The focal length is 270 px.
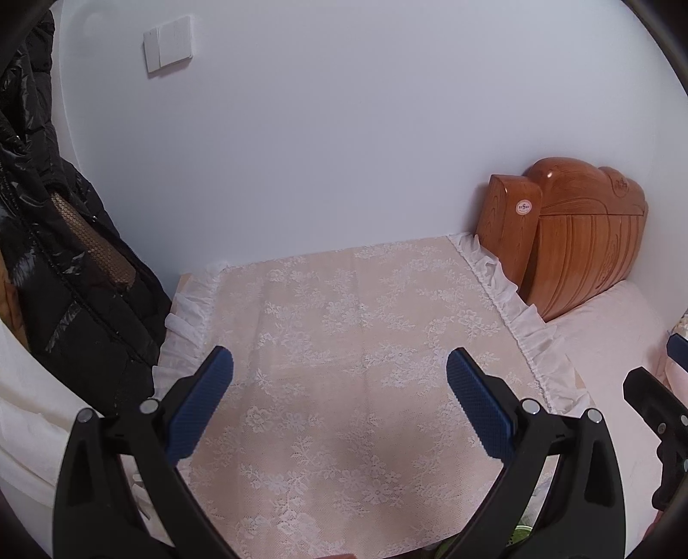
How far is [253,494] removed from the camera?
0.247 meters

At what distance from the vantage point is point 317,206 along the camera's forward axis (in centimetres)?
53.3

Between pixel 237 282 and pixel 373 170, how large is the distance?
0.367 meters

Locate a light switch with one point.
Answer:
[168, 43]

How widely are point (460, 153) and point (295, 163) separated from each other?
358 millimetres

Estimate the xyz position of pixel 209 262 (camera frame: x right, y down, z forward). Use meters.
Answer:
(-0.301, -0.041, 0.567)

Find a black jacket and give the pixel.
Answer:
(65,267)

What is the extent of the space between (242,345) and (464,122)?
0.623m

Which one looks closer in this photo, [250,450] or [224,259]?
[250,450]

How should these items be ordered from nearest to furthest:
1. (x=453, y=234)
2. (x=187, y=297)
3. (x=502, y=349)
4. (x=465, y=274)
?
(x=502, y=349), (x=187, y=297), (x=465, y=274), (x=453, y=234)

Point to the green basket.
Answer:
(523, 535)

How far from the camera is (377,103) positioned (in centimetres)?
40.8

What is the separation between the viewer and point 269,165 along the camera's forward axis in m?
0.458

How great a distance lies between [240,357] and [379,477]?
0.285m

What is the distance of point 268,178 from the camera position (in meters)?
0.475

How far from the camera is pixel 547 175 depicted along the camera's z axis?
46.8 centimetres

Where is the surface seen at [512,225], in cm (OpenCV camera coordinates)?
(39.8, -12.7, 50.4)

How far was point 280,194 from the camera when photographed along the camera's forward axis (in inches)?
19.71

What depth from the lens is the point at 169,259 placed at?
53.9 centimetres

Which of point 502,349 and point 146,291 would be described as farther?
point 502,349
